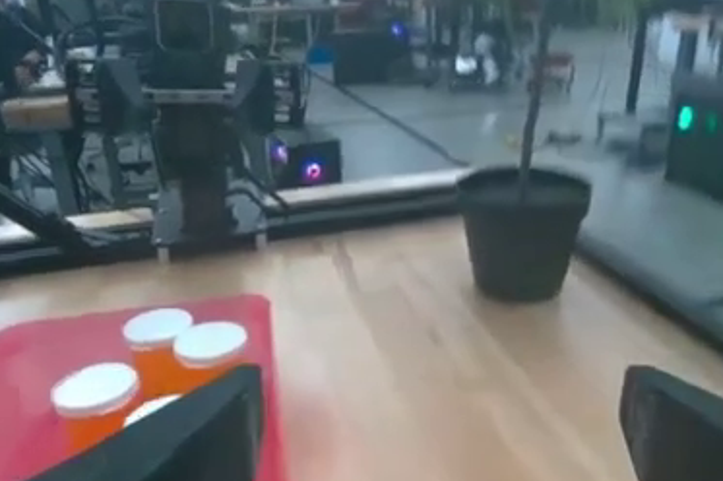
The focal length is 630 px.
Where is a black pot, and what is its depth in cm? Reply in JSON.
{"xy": [518, 229], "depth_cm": 52.3}
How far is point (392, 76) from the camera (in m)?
4.360
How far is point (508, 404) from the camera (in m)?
0.442
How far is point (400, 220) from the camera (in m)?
0.767
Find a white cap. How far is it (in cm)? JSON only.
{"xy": [95, 390], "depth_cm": 35.0}
